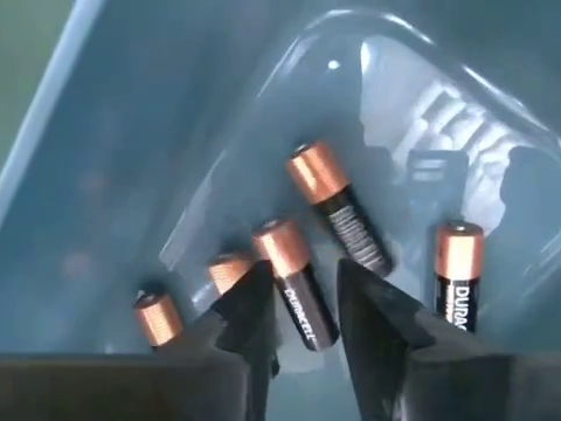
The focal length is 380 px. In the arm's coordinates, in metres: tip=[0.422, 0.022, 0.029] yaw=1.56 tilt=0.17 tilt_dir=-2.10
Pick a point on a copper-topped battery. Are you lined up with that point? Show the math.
Copper-topped battery: at (292, 292)
Spot straight below the gripper: (304, 261)
Offset right in the picture ≈ -0.004 m
Offset up in the picture ≈ -0.010 m
Picture right, in the arm's axes = (cos(yaw), sin(yaw)) = (cos(1.56), sin(1.56)) = (0.011, 1.000)
Picture up, in the arm's axes = (-sin(yaw), cos(yaw)) = (-1.000, 0.011)
Move = offset right × picture right + offset up × picture up = -0.004 × (0.011, 1.000) + (-0.010) × (-1.000, 0.011) = (0.010, -0.004) m
New position = tip + move = (0.422, 0.022) + (0.010, -0.004) = (0.432, 0.018) m
Length of the move = √(0.010² + (-0.004)²) = 0.011 m
Lined up (within 0.02 m)? 0.011 < 0.02, so yes
